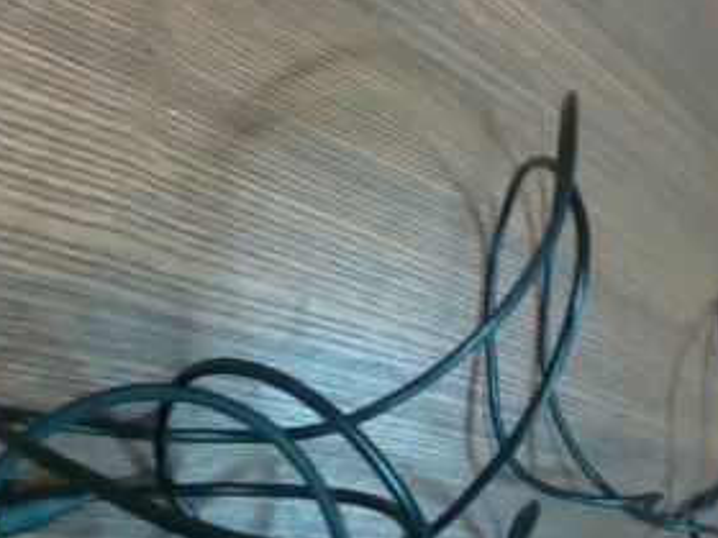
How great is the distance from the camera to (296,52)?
24.3cm

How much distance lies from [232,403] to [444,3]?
0.16m

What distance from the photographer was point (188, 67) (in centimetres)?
21.9

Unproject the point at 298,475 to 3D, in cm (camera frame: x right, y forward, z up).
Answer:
(-1.8, 24.4, -6.1)

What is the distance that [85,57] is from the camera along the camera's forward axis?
199mm

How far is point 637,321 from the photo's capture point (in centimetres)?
37.6

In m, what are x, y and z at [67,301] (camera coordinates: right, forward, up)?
(-0.070, 0.195, -0.008)

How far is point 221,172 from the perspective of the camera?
0.740 feet

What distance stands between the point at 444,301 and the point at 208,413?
100mm

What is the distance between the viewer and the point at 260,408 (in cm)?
23.4

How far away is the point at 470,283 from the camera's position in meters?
0.30

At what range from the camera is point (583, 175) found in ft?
1.13

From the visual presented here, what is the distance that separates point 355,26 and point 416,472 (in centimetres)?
14.5

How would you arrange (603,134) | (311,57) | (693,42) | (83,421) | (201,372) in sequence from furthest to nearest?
(693,42)
(603,134)
(311,57)
(201,372)
(83,421)

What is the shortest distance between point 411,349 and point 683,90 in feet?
0.69

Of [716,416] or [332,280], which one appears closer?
[332,280]

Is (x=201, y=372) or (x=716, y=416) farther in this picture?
(x=716, y=416)

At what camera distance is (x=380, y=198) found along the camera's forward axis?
0.877 feet

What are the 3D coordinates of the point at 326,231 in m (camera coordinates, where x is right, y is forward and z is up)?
(-0.010, 0.251, 0.011)

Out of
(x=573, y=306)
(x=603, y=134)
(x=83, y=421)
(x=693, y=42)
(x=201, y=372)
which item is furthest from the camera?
(x=693, y=42)

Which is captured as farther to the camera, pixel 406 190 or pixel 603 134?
pixel 603 134

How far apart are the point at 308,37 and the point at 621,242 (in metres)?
0.18

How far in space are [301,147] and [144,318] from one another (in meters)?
0.07
